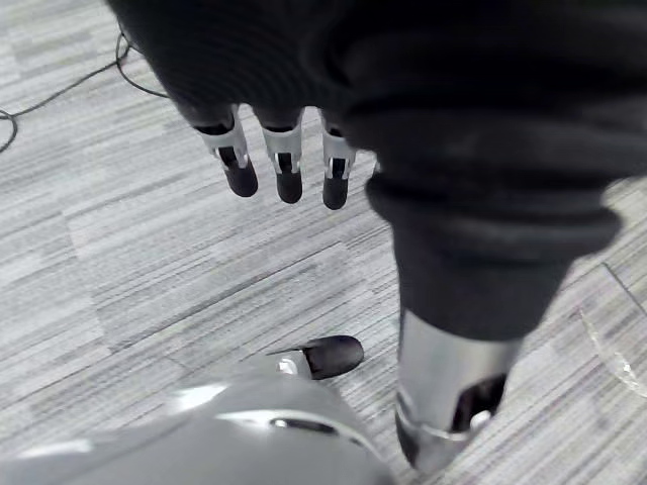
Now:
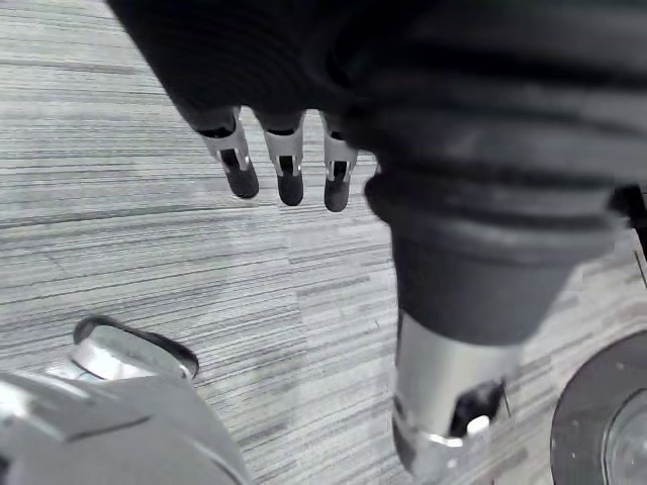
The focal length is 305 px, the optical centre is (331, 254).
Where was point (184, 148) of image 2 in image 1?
[245, 221]
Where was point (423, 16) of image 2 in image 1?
on the gripper
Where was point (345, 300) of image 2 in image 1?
hidden
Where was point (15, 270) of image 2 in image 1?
[148, 381]
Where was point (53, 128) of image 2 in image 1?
[140, 248]
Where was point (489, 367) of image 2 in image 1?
on the gripper
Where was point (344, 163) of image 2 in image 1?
on the gripper
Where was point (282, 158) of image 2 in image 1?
on the gripper
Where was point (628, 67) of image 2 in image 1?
on the gripper
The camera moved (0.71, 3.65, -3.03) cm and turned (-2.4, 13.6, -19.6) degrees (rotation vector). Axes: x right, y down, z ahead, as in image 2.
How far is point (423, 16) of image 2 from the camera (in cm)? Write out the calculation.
Match in image 1: it moves with the camera, so can't triangulate
Estimated depth ~ 4.2 cm
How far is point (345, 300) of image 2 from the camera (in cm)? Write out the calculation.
Match in image 1: hidden, so can't triangulate
Estimated depth ~ 68.6 cm
